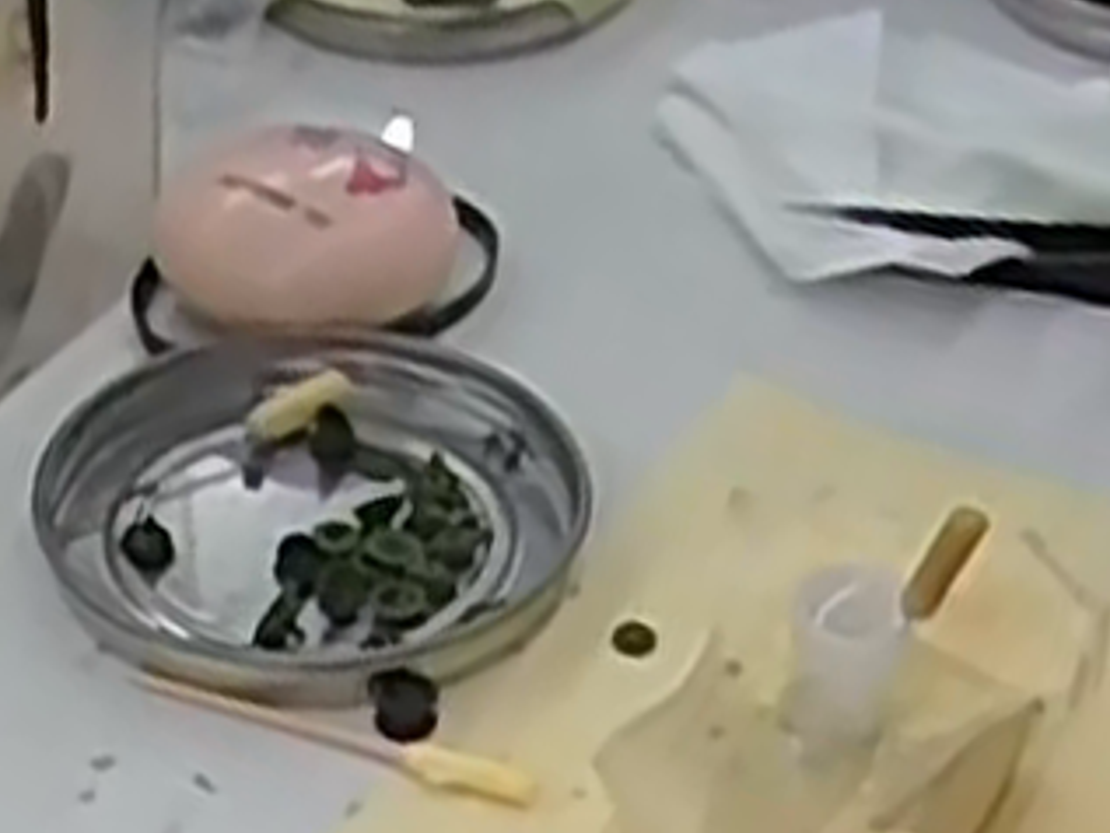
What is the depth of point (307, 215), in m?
0.396
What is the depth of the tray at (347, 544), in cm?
37.0
